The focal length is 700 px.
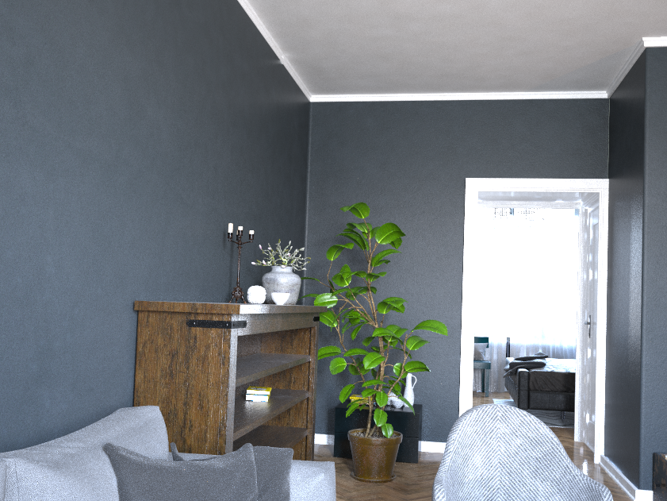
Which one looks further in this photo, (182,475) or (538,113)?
(538,113)

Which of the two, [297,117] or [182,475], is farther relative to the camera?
[297,117]

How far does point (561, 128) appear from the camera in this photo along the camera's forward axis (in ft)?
19.1

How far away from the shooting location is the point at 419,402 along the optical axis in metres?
5.83

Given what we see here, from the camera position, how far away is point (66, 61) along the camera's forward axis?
2.40m

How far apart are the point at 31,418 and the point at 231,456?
2.11 ft

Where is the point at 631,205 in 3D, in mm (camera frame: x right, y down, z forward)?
(2075, -314, 4893)

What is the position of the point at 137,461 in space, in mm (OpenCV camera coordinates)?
(-561, 604, 2001)

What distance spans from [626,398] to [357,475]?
1.94 meters

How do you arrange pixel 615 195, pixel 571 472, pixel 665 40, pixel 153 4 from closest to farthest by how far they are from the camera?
pixel 571 472
pixel 153 4
pixel 665 40
pixel 615 195

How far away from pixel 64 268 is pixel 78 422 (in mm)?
562

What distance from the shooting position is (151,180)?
3074 mm

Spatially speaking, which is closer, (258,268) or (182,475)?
(182,475)

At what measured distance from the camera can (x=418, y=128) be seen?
6.02 m

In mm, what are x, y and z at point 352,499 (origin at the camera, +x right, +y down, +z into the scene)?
(116, 1518, 4247)

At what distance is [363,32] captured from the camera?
4.72 m

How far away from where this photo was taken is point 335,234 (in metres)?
6.08

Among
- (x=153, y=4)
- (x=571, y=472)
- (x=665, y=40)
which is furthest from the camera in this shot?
(x=665, y=40)

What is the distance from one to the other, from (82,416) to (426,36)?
3.38 m

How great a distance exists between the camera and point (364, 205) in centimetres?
490

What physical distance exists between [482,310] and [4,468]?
9132 millimetres

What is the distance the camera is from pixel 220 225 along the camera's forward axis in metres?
3.95

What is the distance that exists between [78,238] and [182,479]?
3.17 ft
